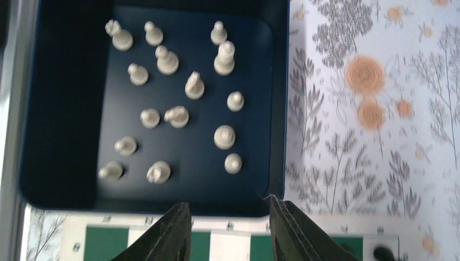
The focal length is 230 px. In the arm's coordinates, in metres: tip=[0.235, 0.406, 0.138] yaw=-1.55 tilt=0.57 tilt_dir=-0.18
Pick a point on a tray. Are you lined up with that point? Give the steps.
Tray: at (87, 103)
Where the gripper would land: (221, 184)
Offset right in the picture ≈ -0.124 m
Offset up in the picture ≈ 0.076 m
Picture right, in the arm's axes = (cos(yaw), sin(yaw)) = (cos(-1.55), sin(-1.55)) = (0.021, -1.000)
Picture up, in the arm's axes = (-sin(yaw), cos(yaw)) = (1.000, 0.021)
Move = offset right × picture right + offset up × picture up = -0.124 × (0.021, -1.000) + 0.076 × (1.000, 0.021) = (0.073, 0.126) m
Target = tip + move = (0.235, 0.406) + (0.073, 0.126) = (0.308, 0.532) m
Length of the move = √(0.073² + 0.126²) = 0.146 m
Lined up (within 0.02 m)? 0.146 ≥ 0.02, so no
